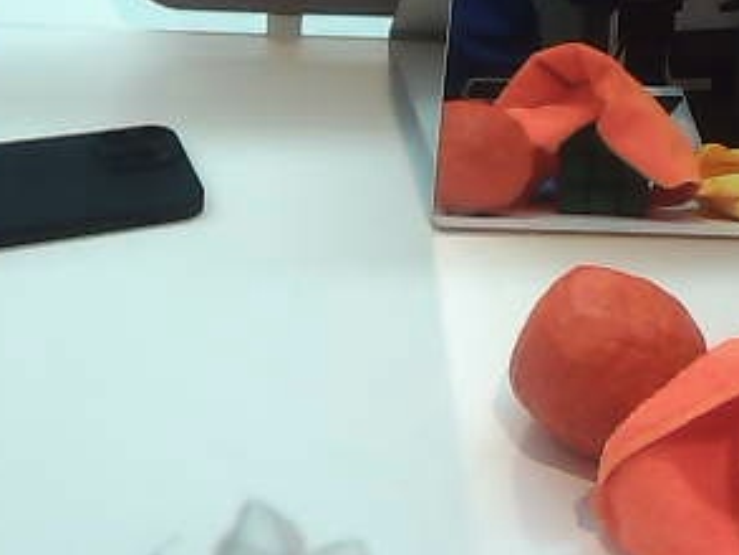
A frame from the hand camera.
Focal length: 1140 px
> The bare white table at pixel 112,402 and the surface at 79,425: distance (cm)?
1.8
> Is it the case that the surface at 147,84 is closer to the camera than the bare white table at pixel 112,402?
no
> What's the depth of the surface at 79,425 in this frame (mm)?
456
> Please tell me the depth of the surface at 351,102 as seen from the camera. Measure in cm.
68.2
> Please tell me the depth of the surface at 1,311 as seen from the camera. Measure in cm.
50.5
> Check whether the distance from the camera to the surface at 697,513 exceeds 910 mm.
no
